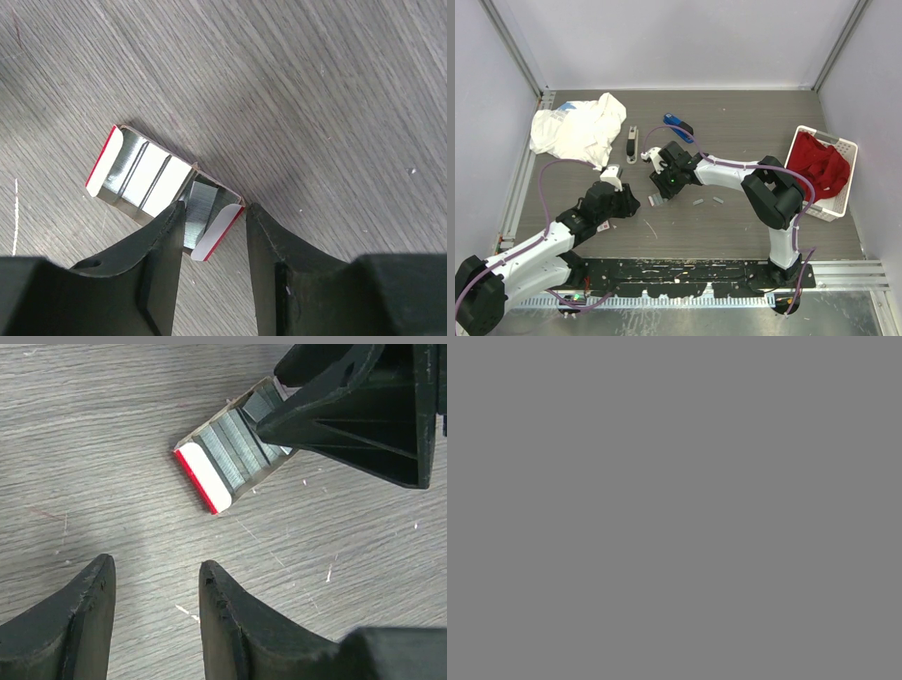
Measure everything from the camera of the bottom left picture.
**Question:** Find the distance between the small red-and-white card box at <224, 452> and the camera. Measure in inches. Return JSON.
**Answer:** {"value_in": 8.5}

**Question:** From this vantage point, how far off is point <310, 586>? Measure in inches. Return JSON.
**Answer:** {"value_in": 9.8}

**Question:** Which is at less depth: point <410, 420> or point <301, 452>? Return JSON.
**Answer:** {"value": "point <410, 420>"}

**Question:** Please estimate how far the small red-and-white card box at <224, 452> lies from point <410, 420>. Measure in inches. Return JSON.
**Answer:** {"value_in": 3.3}

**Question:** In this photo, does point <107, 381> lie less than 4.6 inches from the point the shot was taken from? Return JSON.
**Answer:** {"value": false}

